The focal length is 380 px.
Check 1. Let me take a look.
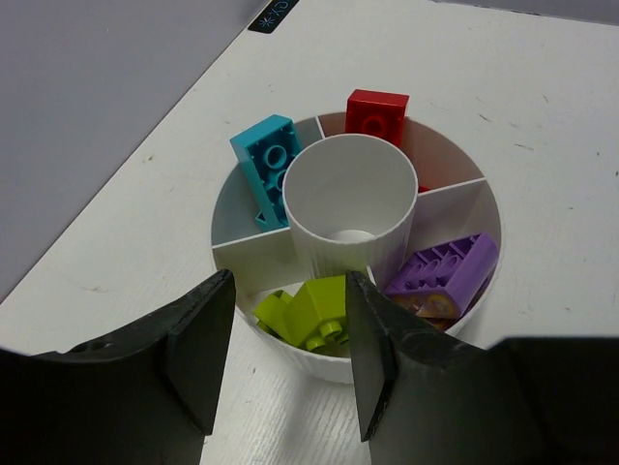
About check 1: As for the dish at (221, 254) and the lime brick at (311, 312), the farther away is the dish.
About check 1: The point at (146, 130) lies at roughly 37.8 centimeters from the camera.
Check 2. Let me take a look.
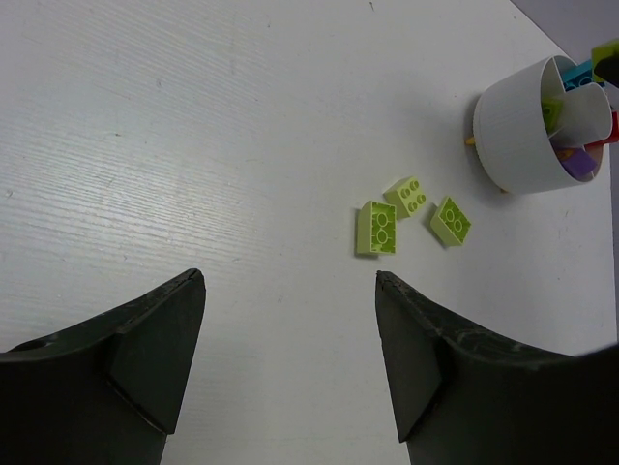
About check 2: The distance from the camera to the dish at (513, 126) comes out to 40.9 centimeters.
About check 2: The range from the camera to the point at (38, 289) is 22.9 centimeters.
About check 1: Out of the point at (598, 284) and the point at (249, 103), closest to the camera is the point at (598, 284).
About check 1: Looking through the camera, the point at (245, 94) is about 39.2 centimeters away.
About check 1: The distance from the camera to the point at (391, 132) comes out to 21.3 centimeters.
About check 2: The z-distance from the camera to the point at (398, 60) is 42.2 centimeters.
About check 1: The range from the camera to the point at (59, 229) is 32.9 centimeters.
